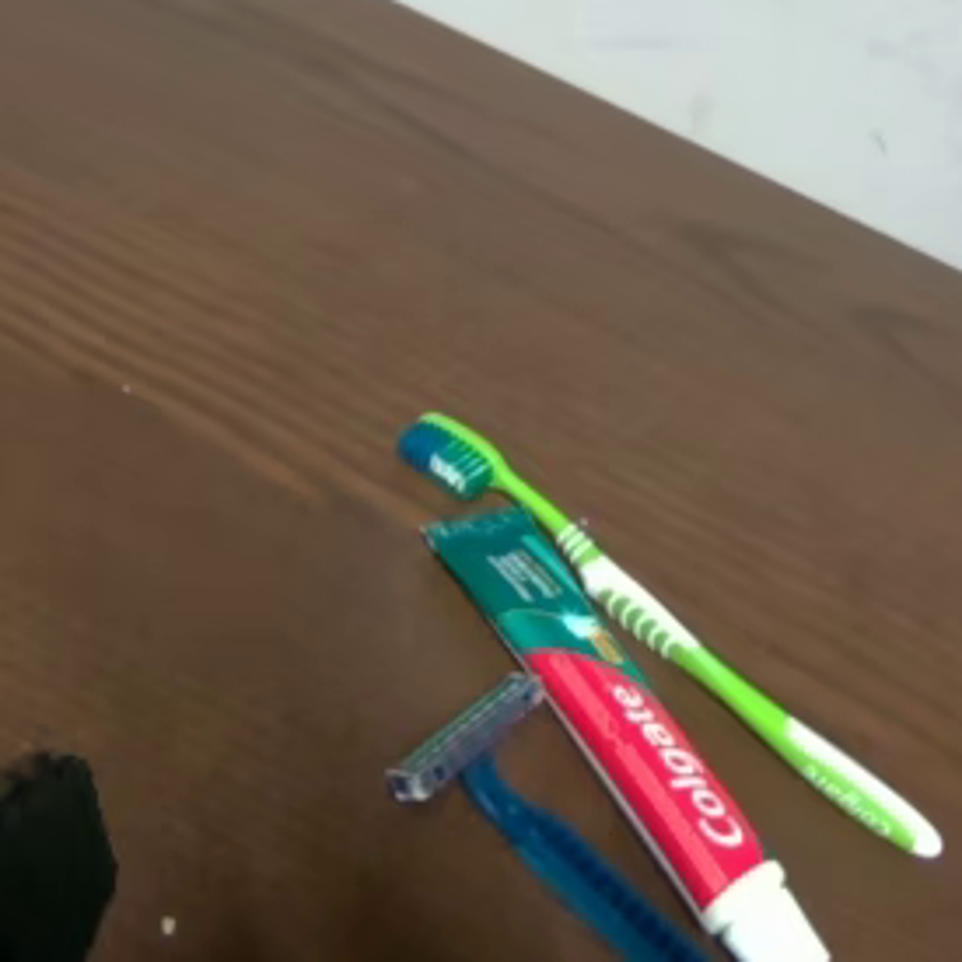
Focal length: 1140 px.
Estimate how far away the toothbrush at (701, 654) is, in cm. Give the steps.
Physical span ≈ 18.4 cm
Edge pixels: (413, 424), (940, 845)
Span in pixels = sqrt((940 - 413)^2 + (845 - 424)^2) = 675 px
Distance from the camera = focal length * physical span / span in pixels = 1140 * 18.4 / 675 = 31.1 cm
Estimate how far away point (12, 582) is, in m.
0.259
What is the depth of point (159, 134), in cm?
42.0
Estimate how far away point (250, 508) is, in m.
0.301
